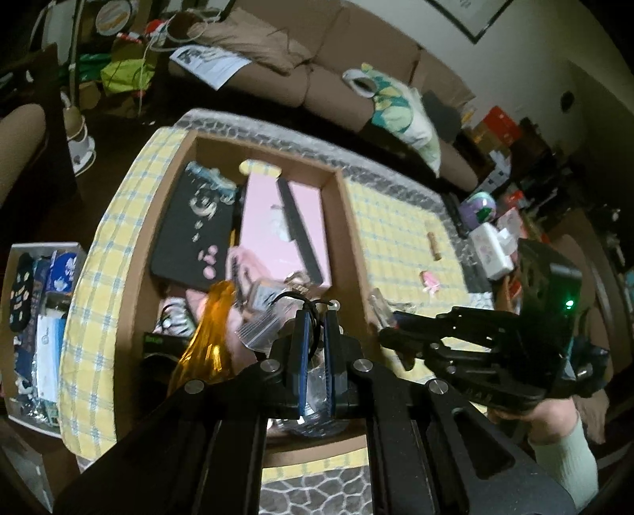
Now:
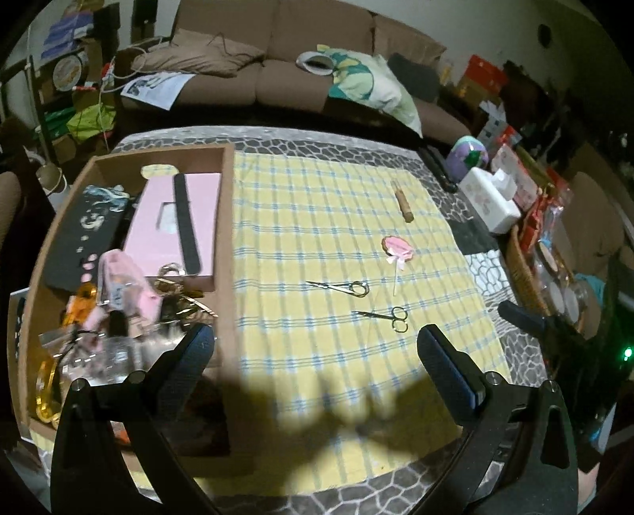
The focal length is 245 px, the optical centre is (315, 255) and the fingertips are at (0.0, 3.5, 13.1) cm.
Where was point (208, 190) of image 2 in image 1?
[312, 205]
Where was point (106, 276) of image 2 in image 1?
[240, 275]
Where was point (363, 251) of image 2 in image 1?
[408, 280]
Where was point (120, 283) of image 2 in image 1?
[271, 287]
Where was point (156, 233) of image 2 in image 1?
[272, 236]
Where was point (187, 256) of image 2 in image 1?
[308, 266]
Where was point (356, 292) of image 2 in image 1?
[406, 312]
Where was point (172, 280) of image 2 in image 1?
[297, 286]
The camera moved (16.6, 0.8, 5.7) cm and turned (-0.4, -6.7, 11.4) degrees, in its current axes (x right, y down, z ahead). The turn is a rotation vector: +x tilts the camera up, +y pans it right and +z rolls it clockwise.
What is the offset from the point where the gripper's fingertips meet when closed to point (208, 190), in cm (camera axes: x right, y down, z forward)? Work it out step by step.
Match in image 1: (312, 205)
Lens distortion: too large to triangulate
Depth: about 29.8 cm
Right of the camera: about -14.3 cm
Down from the camera: about -8.6 cm
Offset = (right, down, depth) - fingertips = (-14.3, -8.6, 29.8) - (0.0, 3.5, 13.1) = (-14.3, -12.1, 16.7) cm
Between the fingers? no
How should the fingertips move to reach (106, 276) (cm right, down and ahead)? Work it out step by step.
Match in image 1: (240, 275)
Lens distortion: too large to triangulate
Depth: about 17.4 cm
Right of the camera: about -20.5 cm
Down from the camera: about 2.1 cm
Offset = (right, down, depth) - fingertips = (-20.5, 2.1, 17.4) - (0.0, 3.5, 13.1) = (-20.5, -1.4, 4.3) cm
Between the fingers? no
